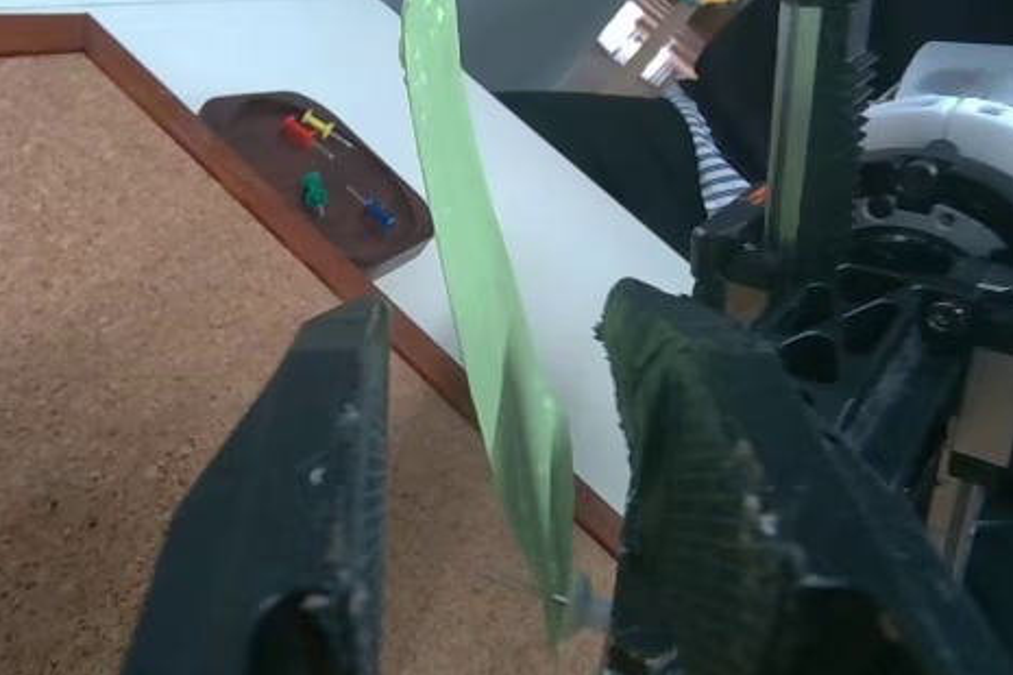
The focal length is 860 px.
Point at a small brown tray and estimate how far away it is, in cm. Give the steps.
Pixel: (262, 120)
Edges: (241, 94), (413, 258)
Apparent span = √((413 - 241)² + (258 - 94)²) = 238 px
Real span ≈ 9.4 cm
Distance from the camera = focal length · real span / apparent span = 860 · 9.4 / 238 = 34.0 cm
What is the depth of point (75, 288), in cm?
20.5
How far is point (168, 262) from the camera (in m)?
0.23
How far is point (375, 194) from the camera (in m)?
0.35
